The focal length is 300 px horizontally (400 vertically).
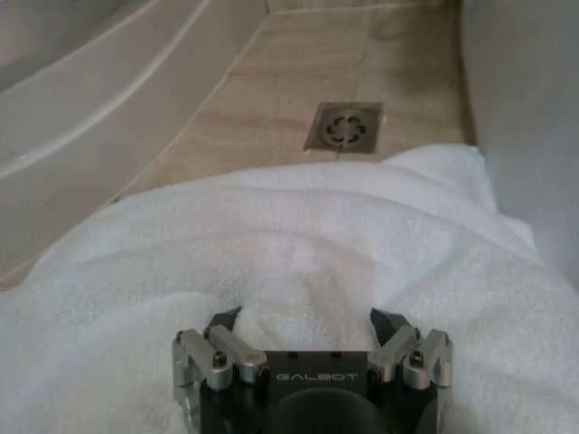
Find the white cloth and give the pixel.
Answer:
(298,245)

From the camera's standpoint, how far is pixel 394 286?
19.3 centimetres

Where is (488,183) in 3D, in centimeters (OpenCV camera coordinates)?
(18.9, -2.6, 28.4)

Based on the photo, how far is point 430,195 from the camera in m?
0.26

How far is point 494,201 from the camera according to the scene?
27.4 cm

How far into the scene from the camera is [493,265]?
187mm

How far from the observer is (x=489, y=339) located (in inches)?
6.24

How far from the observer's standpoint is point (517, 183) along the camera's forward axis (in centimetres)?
24.4

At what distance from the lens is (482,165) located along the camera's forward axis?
0.966 ft

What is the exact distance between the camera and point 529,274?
181mm

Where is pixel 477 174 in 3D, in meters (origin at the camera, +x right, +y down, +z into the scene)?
(0.182, -0.034, 0.289)
